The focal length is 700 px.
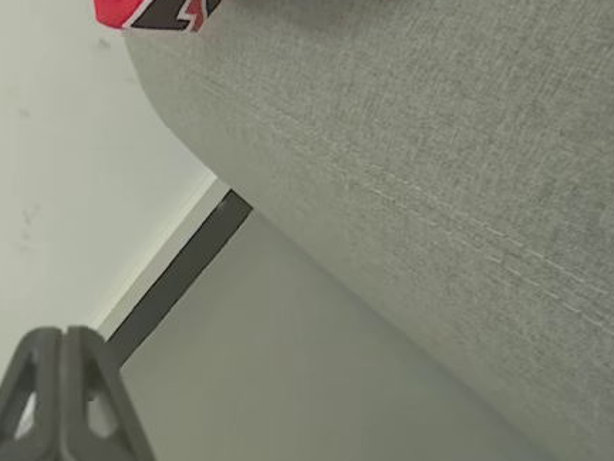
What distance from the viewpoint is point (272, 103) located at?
315 mm

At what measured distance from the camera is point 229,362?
0.708 meters

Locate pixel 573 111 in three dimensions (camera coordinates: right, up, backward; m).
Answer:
(0.065, 0.029, -0.209)

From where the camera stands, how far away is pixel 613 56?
205mm

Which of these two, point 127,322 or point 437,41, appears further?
point 127,322

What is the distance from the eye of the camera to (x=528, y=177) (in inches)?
8.56

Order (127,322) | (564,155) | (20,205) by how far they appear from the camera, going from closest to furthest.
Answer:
(564,155)
(20,205)
(127,322)

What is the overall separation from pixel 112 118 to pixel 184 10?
0.388 m

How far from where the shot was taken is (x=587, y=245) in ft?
0.671

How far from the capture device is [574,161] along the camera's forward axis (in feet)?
0.681

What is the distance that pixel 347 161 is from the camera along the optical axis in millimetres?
280

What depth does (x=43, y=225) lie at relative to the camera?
2.181ft

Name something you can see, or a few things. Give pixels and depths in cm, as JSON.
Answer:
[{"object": "seat", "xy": [599, 189], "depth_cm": 20.2}]

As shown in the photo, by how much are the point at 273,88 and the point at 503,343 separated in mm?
142

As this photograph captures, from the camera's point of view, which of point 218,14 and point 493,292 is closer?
point 493,292

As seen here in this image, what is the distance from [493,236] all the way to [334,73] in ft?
0.302

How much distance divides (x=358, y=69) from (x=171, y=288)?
53.6 centimetres

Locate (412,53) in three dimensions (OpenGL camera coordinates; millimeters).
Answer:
(32, 57, -255)
